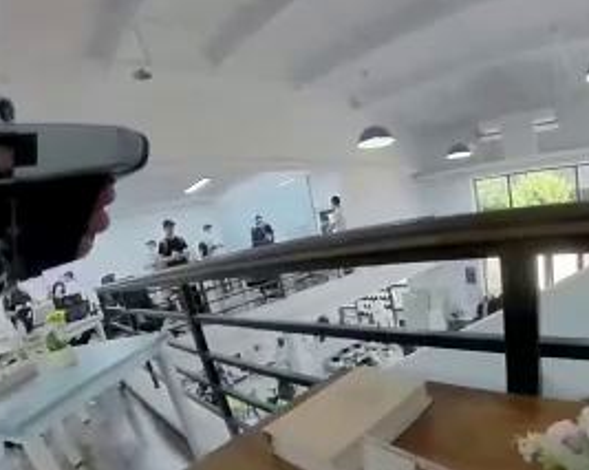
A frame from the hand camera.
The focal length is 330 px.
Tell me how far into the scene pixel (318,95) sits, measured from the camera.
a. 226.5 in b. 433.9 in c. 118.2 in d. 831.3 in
a
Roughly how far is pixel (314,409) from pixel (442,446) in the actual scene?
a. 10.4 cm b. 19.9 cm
b
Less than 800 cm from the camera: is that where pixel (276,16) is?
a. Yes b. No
a
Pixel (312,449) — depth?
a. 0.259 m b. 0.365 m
b
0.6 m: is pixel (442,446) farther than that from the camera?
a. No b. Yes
a
